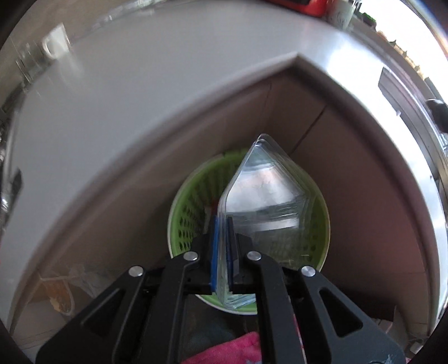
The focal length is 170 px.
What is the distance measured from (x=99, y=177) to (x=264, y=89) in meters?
0.226

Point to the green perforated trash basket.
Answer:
(190, 213)

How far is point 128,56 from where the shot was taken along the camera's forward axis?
0.154 m

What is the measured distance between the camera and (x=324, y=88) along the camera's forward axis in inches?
7.21

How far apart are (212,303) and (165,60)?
0.309 m

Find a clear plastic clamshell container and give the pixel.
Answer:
(266, 193)

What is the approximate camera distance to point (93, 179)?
0.102 meters

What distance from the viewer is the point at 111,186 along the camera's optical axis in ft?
0.440

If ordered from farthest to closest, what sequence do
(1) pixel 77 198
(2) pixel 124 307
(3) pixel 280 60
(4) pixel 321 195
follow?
(4) pixel 321 195 → (3) pixel 280 60 → (1) pixel 77 198 → (2) pixel 124 307

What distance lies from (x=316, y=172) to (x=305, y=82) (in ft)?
0.616

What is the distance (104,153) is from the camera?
106mm

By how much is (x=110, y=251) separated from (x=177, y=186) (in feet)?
0.527

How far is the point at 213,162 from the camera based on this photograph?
27.2cm

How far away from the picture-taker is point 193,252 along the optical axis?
0.077 metres

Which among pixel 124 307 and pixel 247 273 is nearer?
pixel 124 307

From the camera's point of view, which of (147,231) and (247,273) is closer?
(247,273)

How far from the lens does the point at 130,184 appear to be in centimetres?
15.8

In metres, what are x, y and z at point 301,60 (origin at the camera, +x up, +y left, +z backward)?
(0.167, -0.111, -0.174)

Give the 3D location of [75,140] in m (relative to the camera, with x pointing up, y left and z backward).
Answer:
(0.037, 0.129, -0.110)
